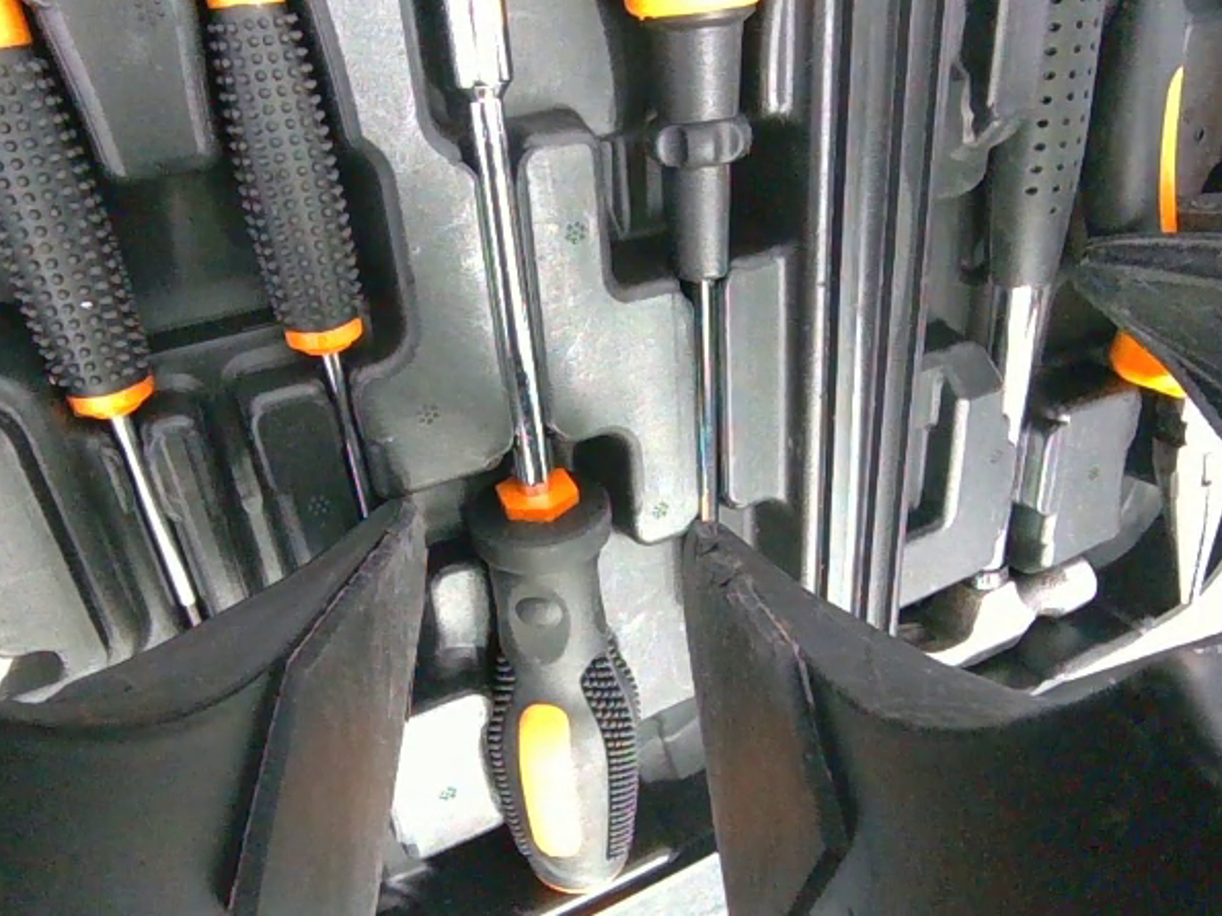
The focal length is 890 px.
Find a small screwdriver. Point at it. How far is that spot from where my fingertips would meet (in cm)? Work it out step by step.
Where the fingertips would meet: at (545, 534), depth ~ 14.9 cm
Small screwdriver: at (23, 146), depth ~ 10.3 cm
Forward = object depth - fingertip depth = 10.3 - 14.9 = -4.6 cm
Right of the fingertips ~ -6.0 cm
Down from the fingertips ~ -5.1 cm
Total distance = sqrt(forward**2 + right**2 + down**2) = sqrt((-4.6)**2 + (-6.0)**2 + (-5.1)**2) = 9.1 cm
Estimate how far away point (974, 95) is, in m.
0.163
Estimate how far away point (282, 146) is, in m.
0.116
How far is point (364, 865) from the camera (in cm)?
10.7
